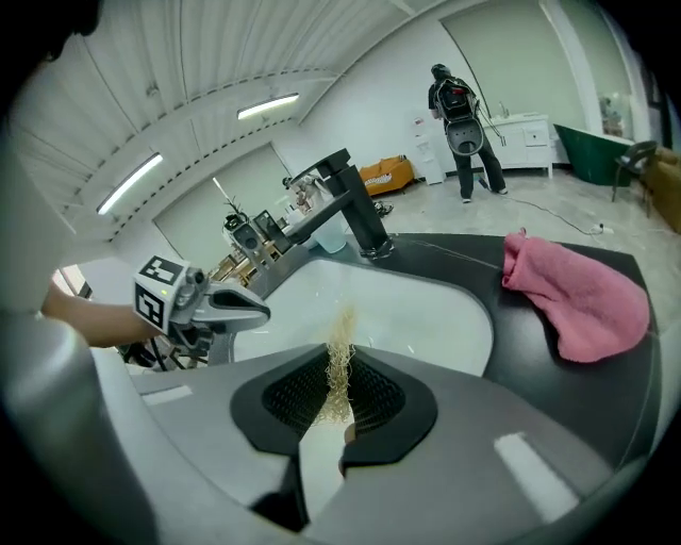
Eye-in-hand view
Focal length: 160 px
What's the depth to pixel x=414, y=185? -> Roughly 115.9 in from the viewpoint.
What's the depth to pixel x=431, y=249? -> Roughly 8.8 in from the viewpoint.
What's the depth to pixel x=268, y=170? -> Roughly 146.1 in from the viewpoint.
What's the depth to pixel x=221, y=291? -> Roughly 8.9 in from the viewpoint.
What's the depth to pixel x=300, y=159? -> Roughly 157.2 in from the viewpoint.
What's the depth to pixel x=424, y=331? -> Roughly 5.9 in from the viewpoint.
